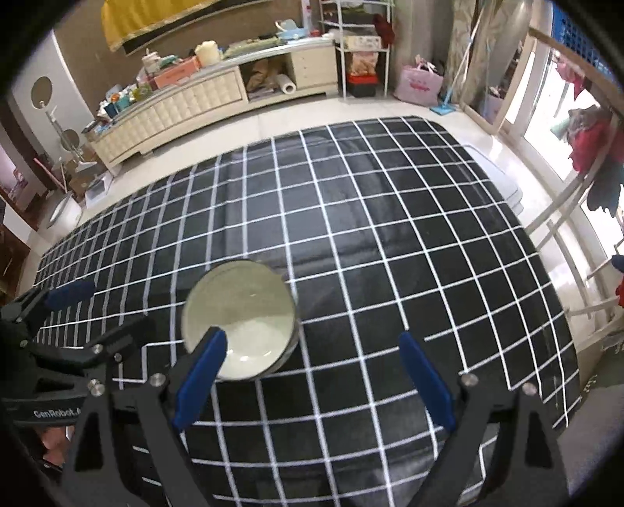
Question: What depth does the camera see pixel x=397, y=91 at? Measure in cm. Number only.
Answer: 120

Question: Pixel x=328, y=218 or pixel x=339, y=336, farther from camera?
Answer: pixel x=328, y=218

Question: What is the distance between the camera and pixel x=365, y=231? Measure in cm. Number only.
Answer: 27

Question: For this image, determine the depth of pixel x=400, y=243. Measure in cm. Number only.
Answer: 26

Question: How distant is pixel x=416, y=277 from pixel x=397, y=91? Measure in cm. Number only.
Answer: 157

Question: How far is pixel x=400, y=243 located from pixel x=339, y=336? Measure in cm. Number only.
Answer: 13

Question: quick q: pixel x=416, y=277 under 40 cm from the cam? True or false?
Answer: True.

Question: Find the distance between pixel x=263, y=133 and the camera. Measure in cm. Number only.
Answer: 115

